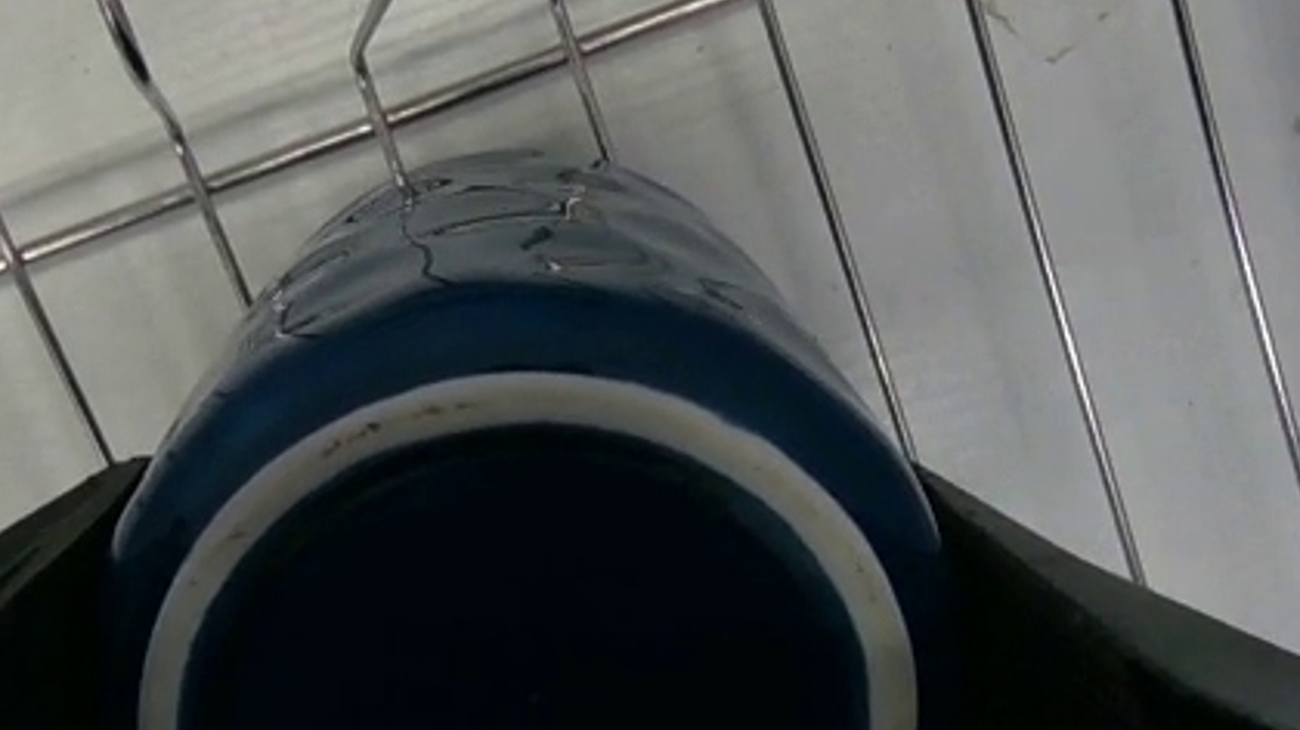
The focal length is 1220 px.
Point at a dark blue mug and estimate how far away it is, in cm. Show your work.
Position in the image: (524, 694)
Endpoints: (109, 590), (945, 590)
Span in the image = 945 - 109 = 836 px
True span ≈ 7.2 cm
Depth = focal length · true span / span in the image = 1220 · 7.2 / 836 = 10.5 cm
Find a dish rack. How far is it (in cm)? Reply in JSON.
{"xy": [1053, 29], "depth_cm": 21.0}
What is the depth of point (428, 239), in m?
0.125
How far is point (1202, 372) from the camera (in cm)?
22.1
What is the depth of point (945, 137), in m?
0.213
